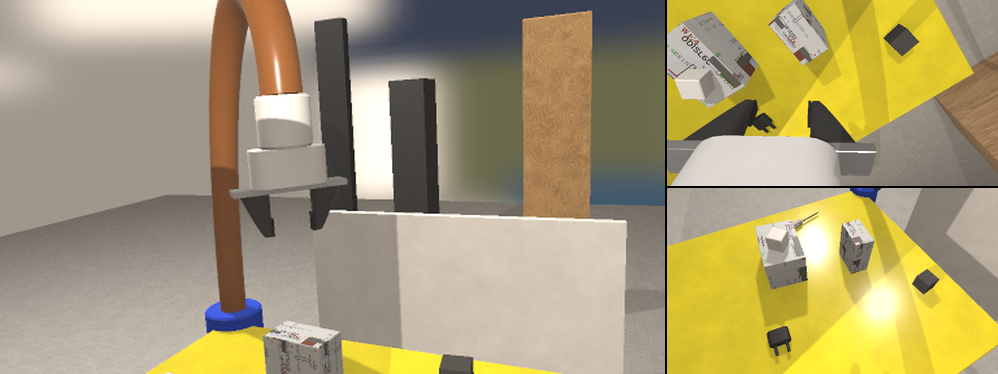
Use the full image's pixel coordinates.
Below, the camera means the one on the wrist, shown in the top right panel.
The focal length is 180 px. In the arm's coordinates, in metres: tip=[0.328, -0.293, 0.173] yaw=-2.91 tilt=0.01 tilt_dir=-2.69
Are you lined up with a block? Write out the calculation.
Block: pixel (901, 39)
Going straight down, the gripper lands at: (795, 50)
Error right in the image ~ 0.168 m
Error up in the image ~ -0.004 m
Image right, in the arm's axes = (cos(yaw), sin(yaw)) = (cos(-2.91), sin(-2.91)) = (-0.973, -0.230)
Image up, in the arm's axes = (-sin(yaw), cos(yaw)) = (0.230, -0.973)
Move = error right * image right + error up * image up = 0.168 * (-0.973, -0.230) + (-0.004) * (0.230, -0.973) = (-0.164, -0.035) m
Goal = tip + move = (0.328, -0.293) + (-0.164, -0.035) = (0.164, -0.328) m
Distance to move = sqrt((-0.164)**2 + (-0.035)**2) = 0.168 m
Lined up (within 0.02 m)? 0.168 >= 0.02, so no
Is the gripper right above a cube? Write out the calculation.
Cube: pixel (695, 84)
Going straight down, the gripper lands at: (795, 50)
Error right in the image ~ -0.133 m
Error up in the image ~ -0.045 m
Image right, in the arm's axes = (cos(yaw), sin(yaw)) = (cos(-2.91), sin(-2.91)) = (-0.973, -0.230)
Image up, in the arm's axes = (-sin(yaw), cos(yaw)) = (0.230, -0.973)
Move = error right * image right + error up * image up = -0.133 * (-0.973, -0.230) + (-0.045) * (0.230, -0.973) = (0.119, 0.074) m
Goal = tip + move = (0.328, -0.293) + (0.119, 0.074) = (0.447, -0.219) m
Distance to move = sqrt(0.119**2 + 0.074**2) = 0.140 m
Lined up (within 0.02 m)? 0.140 >= 0.02, so no
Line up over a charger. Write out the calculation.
Charger: pixel (763, 122)
Going straight down, the gripper lands at: (795, 50)
Error right in the image ~ -0.084 m
Error up in the image ~ -0.206 m
Image right, in the arm's axes = (cos(yaw), sin(yaw)) = (cos(-2.91), sin(-2.91)) = (-0.973, -0.230)
Image up, in the arm's axes = (-sin(yaw), cos(yaw)) = (0.230, -0.973)
Move = error right * image right + error up * image up = -0.084 * (-0.973, -0.230) + (-0.206) * (0.230, -0.973) = (0.034, 0.220) m
Goal = tip + move = (0.328, -0.293) + (0.034, 0.220) = (0.362, -0.073) m
Distance to move = sqrt(0.034**2 + 0.220**2) = 0.223 m
Lined up already (within 0.02 m)? 0.223 >= 0.02, so no
